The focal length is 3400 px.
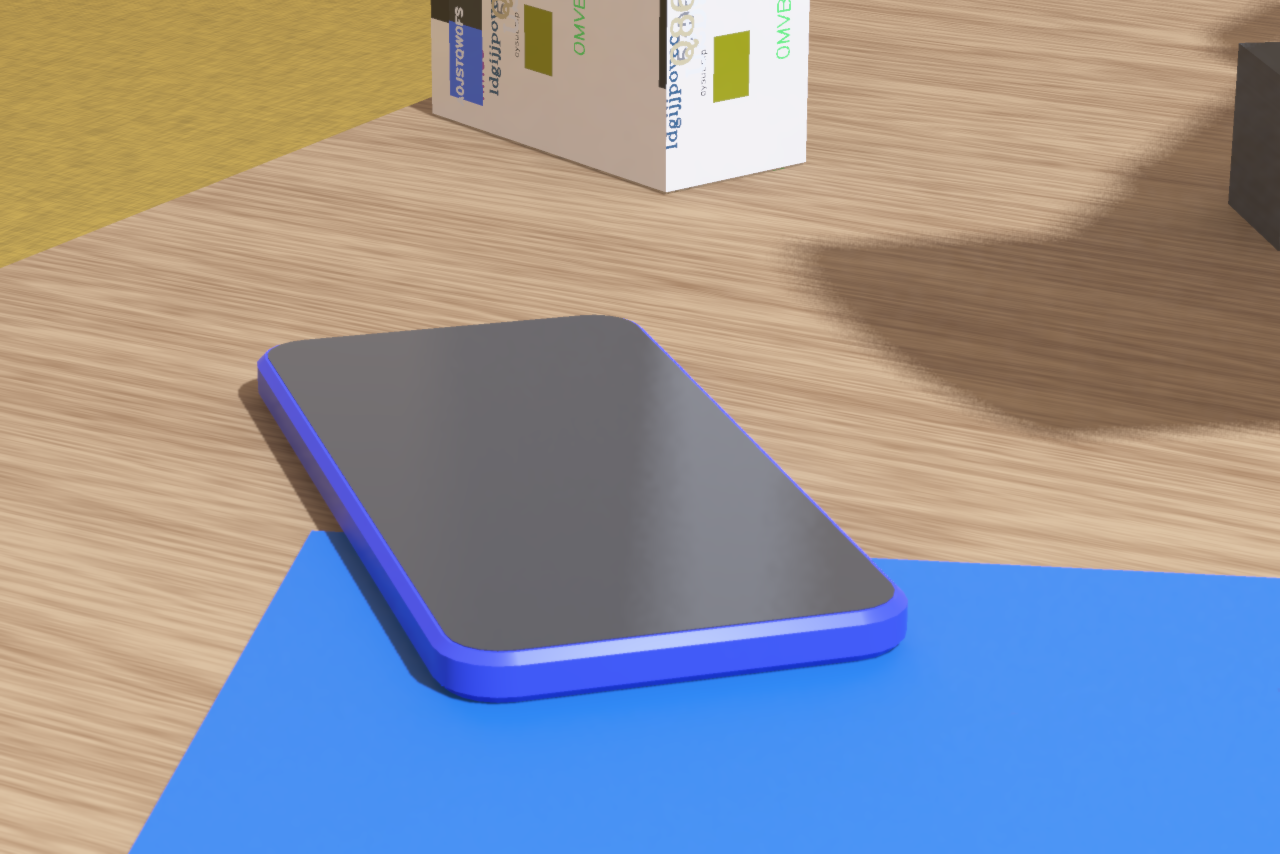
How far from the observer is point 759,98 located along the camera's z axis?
774 mm

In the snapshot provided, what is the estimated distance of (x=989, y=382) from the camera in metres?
0.644

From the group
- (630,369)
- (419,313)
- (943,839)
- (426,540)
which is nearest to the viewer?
(943,839)

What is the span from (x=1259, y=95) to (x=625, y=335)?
175mm

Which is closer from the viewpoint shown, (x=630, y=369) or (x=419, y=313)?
(x=630, y=369)

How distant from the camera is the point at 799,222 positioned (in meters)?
0.745

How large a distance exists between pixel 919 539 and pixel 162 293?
0.197 m

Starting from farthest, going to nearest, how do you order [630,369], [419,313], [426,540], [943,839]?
[419,313] > [630,369] > [426,540] > [943,839]

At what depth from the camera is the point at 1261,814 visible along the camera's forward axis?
0.469 metres

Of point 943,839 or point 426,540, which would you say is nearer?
point 943,839

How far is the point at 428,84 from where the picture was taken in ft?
11.069

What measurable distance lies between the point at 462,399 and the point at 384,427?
20 millimetres

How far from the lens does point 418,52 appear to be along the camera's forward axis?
11.486ft

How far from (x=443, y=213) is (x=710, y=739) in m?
0.280

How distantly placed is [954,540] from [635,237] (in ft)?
0.604

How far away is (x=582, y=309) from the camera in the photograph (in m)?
0.685

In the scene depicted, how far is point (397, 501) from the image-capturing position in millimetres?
557

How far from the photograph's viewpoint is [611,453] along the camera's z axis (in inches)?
22.82

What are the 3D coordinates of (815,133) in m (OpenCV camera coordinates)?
(0.042, -0.070, 0.817)

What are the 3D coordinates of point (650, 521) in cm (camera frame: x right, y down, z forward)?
(0.2, 1.5, 55.0)

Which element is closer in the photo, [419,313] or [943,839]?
[943,839]

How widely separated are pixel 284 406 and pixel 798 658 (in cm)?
13.3

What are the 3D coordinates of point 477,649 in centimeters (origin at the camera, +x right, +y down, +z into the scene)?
(-2.4, 3.3, 50.1)
